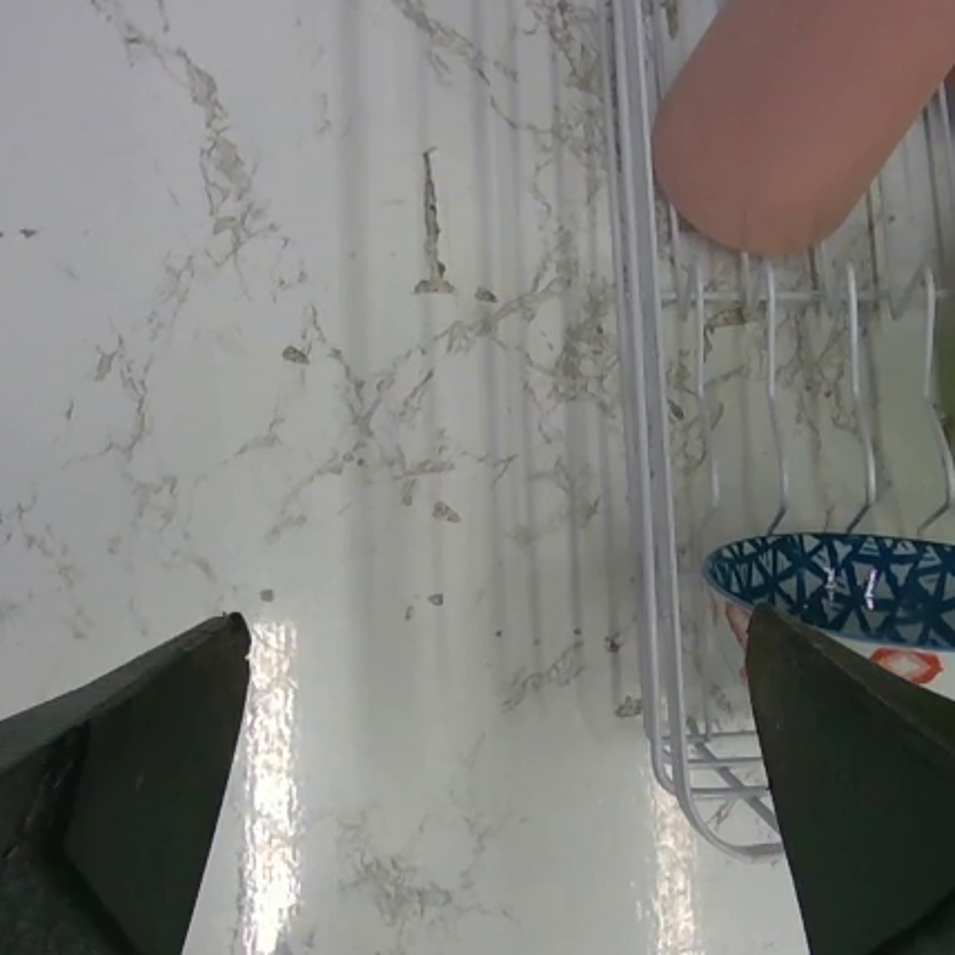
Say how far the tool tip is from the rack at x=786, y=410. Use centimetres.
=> about 25.1 cm
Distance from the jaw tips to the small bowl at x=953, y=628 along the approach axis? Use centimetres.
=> about 8.5 cm
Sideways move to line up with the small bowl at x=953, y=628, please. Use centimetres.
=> right by 15.9 cm
